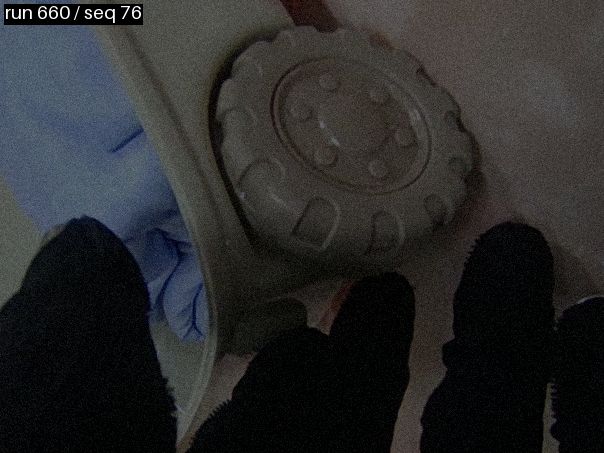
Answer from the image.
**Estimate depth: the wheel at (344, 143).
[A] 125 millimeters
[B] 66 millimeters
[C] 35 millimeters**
[A]

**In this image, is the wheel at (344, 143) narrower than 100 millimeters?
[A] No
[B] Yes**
[B]

